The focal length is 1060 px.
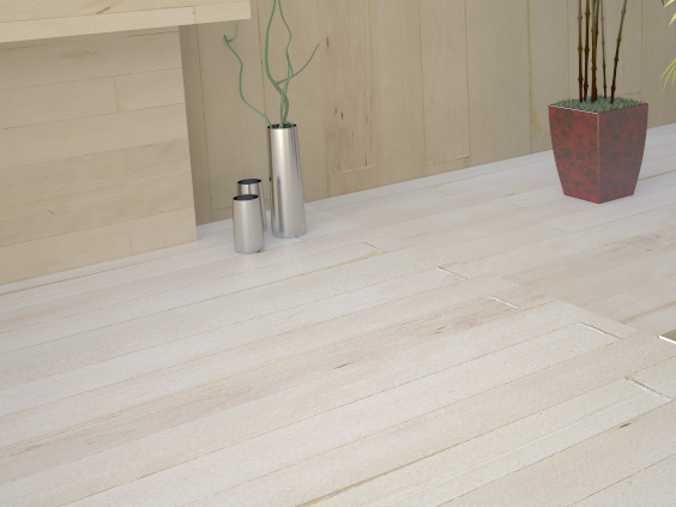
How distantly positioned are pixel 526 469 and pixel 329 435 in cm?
33

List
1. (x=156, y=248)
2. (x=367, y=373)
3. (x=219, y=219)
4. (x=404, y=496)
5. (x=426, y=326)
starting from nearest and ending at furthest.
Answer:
(x=404, y=496), (x=367, y=373), (x=426, y=326), (x=156, y=248), (x=219, y=219)

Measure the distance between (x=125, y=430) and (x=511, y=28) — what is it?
6.82 feet

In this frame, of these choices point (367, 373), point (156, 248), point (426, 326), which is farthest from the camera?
point (156, 248)

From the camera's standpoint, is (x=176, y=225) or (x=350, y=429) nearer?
(x=350, y=429)

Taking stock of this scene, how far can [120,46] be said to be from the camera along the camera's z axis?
2.59 meters

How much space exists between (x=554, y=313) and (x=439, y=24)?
53.6 inches

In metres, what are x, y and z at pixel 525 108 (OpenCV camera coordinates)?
(0.63, -0.48, 3.49)

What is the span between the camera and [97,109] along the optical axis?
2.60 meters

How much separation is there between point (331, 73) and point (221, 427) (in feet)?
4.95

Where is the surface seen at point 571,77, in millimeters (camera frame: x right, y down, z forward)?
(803, -605, 3572)

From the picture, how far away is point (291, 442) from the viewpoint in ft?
5.67

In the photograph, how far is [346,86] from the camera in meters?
3.11

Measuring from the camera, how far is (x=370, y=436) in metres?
1.72

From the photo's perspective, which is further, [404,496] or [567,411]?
[567,411]

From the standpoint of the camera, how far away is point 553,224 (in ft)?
9.02

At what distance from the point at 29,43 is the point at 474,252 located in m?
1.15

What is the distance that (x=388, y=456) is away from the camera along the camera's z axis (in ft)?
5.45

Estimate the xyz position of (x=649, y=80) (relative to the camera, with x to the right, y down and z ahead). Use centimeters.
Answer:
(114, -63, 379)

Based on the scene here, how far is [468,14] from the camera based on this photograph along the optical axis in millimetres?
3279

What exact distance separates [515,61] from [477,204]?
2.25ft

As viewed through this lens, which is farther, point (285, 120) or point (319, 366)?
point (285, 120)

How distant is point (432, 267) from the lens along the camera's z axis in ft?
8.16
